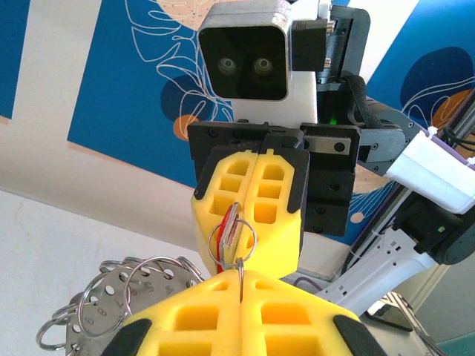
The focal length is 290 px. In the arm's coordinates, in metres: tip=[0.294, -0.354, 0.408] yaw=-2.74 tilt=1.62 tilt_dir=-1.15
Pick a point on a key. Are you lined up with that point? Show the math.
Key: pixel (228, 232)
Spot straight below the gripper: below the picture
Gap right in the picture ≈ -0.008 m
Gap up in the picture ≈ 0.020 m
Picture right, in the arm's axes = (cos(yaw), sin(yaw)) = (cos(-2.74), sin(-2.74)) = (-0.920, -0.391)
Picture up, in the arm's axes = (-sin(yaw), cos(yaw)) = (0.391, -0.920)
Move = gap right · picture right + gap up · picture up = -0.008 · (-0.920, -0.391) + 0.020 · (0.391, -0.920) = (0.015, -0.015) m
Target = tip + move = (0.294, -0.354) + (0.015, -0.015) = (0.309, -0.369) m
Length of the move = √(0.015² + (-0.015)²) = 0.021 m
Lined up (within 0.02 m)? 0.021 ≥ 0.02, so no
